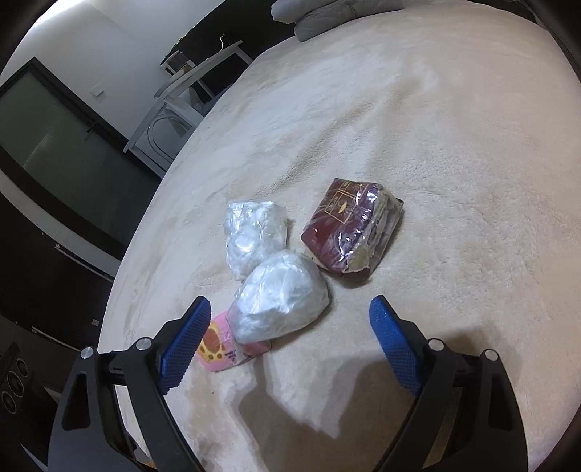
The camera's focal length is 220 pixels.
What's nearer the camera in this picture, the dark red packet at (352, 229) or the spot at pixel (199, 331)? The spot at pixel (199, 331)
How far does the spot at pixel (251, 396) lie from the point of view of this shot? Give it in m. Approximately 0.123 metres
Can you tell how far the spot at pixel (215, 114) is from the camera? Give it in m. Approximately 0.641 metres
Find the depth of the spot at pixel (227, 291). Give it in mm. Approximately 183 millimetres
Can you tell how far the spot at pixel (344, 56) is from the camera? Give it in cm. Approximately 33.1 centimetres
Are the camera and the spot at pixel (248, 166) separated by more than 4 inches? Yes
